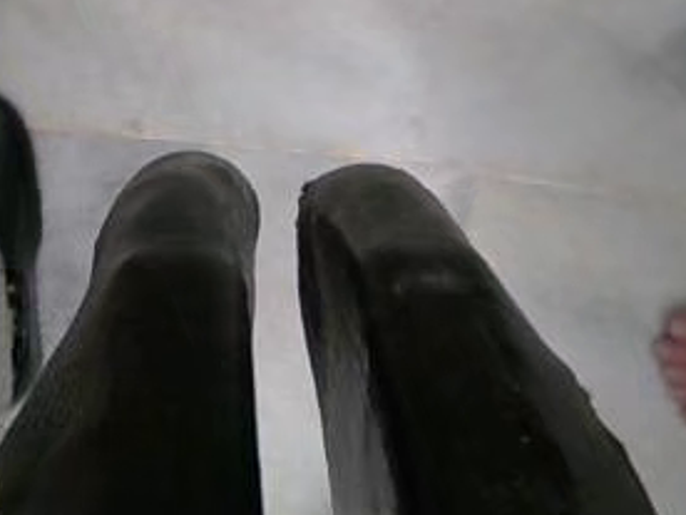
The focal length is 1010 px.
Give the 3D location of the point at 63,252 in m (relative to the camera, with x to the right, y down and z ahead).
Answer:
(-0.187, -0.003, 0.650)

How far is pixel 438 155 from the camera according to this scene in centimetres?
68.9

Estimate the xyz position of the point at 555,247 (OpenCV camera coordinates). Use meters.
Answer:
(0.147, -0.009, 0.722)

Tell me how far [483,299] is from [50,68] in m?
0.595

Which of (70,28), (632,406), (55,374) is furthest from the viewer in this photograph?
(632,406)

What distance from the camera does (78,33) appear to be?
0.617 m

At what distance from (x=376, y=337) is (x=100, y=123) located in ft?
1.954

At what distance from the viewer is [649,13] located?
0.697 metres

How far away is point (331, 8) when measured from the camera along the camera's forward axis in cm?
64.9

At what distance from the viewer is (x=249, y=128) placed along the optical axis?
0.657 meters

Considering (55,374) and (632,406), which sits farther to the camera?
(632,406)

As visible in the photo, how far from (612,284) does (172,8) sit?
0.367 metres

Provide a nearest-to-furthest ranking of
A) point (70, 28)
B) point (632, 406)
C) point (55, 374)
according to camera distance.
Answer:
point (55, 374) < point (70, 28) < point (632, 406)

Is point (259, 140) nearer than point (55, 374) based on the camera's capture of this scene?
No

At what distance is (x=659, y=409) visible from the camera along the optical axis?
76.8 centimetres

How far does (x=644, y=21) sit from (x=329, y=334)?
66.6 cm

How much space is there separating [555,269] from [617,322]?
6.3 centimetres

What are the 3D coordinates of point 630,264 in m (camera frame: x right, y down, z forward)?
(0.202, 0.003, 0.737)

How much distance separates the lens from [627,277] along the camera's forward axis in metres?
0.739

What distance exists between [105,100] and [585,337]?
37.8 centimetres

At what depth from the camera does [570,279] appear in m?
0.730

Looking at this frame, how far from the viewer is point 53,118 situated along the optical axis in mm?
628
